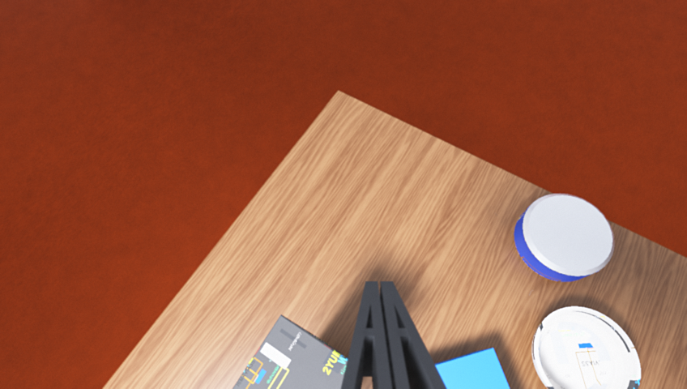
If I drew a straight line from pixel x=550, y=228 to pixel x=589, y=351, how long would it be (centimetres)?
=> Around 11.7 cm.
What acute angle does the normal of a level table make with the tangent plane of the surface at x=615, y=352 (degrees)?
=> Around 26 deg.
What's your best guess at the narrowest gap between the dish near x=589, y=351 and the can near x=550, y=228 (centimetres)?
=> Around 3.0 cm.
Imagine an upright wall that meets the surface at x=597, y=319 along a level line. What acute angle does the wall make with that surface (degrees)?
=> Around 14 deg.
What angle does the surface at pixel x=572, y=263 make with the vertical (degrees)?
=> Around 90 deg.
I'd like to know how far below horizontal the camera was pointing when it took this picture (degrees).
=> Around 65 deg.
